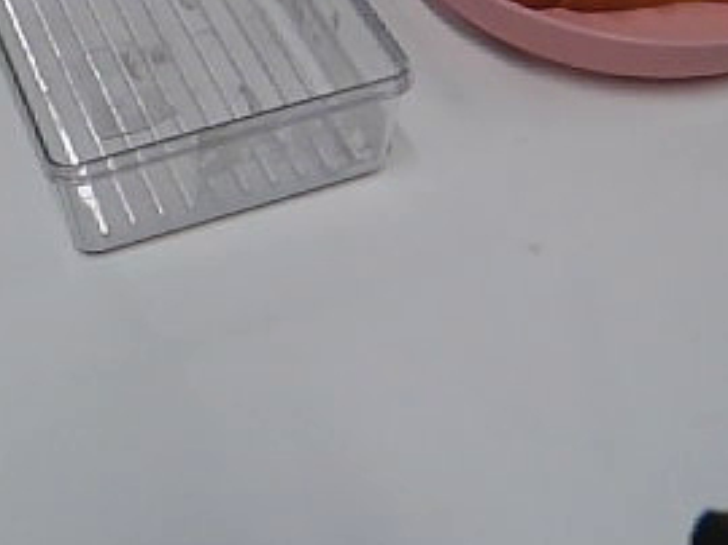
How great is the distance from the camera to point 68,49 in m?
0.539

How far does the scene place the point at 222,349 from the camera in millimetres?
444

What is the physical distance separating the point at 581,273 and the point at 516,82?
3.97 inches

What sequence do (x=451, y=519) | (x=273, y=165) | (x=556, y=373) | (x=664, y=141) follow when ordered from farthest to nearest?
1. (x=664, y=141)
2. (x=273, y=165)
3. (x=556, y=373)
4. (x=451, y=519)

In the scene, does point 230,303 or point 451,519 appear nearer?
point 451,519

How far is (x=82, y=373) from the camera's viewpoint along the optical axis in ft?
1.424

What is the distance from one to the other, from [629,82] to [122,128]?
202mm

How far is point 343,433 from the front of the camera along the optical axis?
42.5 centimetres

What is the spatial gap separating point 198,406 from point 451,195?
0.131 meters

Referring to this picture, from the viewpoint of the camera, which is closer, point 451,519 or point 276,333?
point 451,519

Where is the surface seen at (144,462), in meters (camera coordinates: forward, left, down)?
(0.413, 0.069, 0.060)

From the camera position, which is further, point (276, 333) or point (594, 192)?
point (594, 192)

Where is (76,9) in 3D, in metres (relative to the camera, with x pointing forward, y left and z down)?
(0.555, 0.121, -0.111)

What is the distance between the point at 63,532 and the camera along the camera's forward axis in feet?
1.297

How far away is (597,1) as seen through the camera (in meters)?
0.556

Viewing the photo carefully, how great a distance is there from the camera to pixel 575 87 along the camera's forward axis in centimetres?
53.7

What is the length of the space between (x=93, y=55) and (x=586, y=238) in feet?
0.694

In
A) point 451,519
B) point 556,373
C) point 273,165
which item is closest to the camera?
point 451,519

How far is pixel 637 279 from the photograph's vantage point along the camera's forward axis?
473 millimetres

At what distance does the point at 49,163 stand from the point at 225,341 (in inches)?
3.28

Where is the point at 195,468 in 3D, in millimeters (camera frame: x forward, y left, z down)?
(413, 53, 61)

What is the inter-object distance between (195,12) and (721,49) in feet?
0.694

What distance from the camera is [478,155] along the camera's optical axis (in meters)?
0.510
